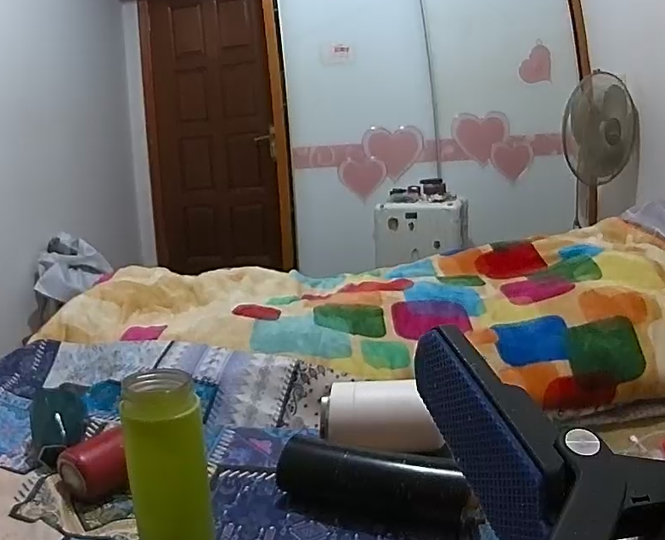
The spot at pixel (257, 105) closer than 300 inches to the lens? yes
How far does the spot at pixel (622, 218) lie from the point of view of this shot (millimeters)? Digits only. 1430
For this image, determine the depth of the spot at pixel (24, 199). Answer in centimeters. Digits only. 188.2
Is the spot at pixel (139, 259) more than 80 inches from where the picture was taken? yes
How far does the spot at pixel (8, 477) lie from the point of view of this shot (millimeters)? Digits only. 472
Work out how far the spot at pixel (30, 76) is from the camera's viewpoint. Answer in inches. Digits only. 74.0
